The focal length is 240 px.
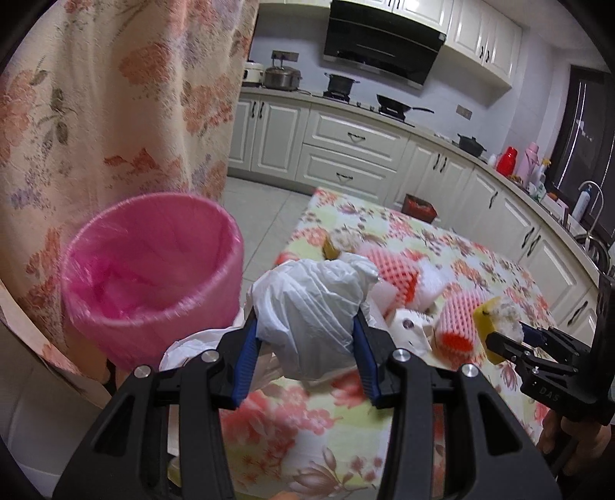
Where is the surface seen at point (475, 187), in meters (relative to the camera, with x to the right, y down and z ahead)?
(1.268, -0.492, 1.391)

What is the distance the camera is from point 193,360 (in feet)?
0.241

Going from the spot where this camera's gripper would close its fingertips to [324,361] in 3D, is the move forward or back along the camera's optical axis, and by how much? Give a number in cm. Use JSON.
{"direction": "back", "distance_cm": 2.4}

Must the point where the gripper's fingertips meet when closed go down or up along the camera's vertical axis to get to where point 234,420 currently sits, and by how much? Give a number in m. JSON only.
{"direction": "down", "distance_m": 0.127}

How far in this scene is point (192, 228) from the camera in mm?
345

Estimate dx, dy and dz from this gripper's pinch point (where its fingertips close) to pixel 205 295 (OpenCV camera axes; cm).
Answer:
(-8.9, 0.3, 6.7)

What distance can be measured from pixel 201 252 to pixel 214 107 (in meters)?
0.346

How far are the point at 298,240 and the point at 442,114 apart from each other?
219.1 centimetres

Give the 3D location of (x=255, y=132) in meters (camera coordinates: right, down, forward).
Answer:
(-0.388, -0.929, 1.629)

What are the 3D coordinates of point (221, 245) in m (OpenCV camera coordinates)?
(-0.121, -0.012, 0.324)

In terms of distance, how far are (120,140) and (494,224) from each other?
1.688 meters

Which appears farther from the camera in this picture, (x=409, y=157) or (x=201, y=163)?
(x=409, y=157)

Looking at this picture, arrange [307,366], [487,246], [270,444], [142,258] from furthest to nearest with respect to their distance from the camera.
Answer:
[487,246] → [142,258] → [270,444] → [307,366]

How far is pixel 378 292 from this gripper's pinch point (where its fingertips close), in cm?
15.7

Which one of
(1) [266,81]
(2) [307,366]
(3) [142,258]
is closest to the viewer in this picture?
(2) [307,366]

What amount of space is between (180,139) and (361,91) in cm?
198.5

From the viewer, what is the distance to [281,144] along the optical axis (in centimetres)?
166.4

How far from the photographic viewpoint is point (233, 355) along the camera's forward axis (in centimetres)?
8.1

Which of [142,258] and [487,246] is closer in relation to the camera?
[142,258]

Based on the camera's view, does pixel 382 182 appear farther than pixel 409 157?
Yes

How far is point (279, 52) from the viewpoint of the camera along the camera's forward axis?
160.4 centimetres

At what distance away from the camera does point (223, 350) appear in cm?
8.3

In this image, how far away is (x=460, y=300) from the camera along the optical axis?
282 mm

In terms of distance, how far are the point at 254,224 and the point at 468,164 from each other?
165.9cm

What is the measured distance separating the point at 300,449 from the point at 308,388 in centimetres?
7.0

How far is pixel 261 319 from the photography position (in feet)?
0.345

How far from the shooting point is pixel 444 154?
1.435 m
